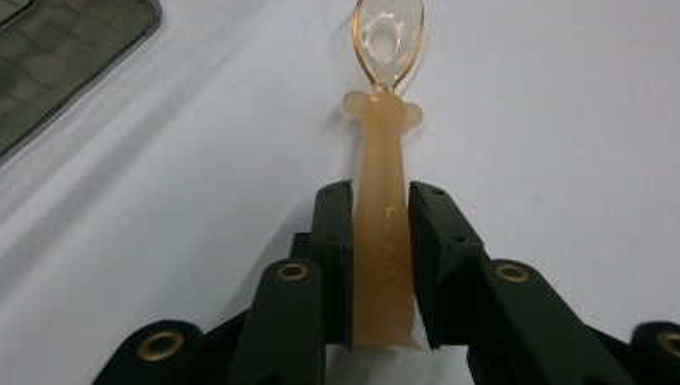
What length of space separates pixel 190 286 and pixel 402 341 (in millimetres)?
62

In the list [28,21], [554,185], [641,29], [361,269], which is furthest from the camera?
[641,29]

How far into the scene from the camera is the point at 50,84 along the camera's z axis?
0.386 ft

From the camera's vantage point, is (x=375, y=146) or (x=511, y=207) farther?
(x=511, y=207)

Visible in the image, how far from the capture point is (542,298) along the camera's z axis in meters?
0.062

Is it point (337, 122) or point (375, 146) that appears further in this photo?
point (337, 122)

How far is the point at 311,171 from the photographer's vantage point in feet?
0.401

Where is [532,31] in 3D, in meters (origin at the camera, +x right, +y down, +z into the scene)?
(0.081, -0.068, 0.154)

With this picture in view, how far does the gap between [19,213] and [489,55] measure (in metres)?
0.171

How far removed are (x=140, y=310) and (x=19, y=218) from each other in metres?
0.048

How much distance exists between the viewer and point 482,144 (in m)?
0.130

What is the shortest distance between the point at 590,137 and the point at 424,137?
0.205 feet

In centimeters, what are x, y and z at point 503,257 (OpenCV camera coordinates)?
(5.1, 2.0, 11.4)

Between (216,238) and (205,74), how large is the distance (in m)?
0.063

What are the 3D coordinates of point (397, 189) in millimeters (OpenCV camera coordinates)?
(14, -1, 91)

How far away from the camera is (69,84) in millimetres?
123

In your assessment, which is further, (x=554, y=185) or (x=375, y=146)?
(x=554, y=185)

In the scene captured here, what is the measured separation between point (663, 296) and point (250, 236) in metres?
0.128

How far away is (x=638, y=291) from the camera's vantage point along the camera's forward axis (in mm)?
112

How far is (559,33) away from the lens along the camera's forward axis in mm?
155

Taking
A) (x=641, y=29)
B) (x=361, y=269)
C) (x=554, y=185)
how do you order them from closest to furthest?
(x=361, y=269) < (x=554, y=185) < (x=641, y=29)

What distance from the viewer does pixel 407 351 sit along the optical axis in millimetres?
99

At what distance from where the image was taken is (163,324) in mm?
61
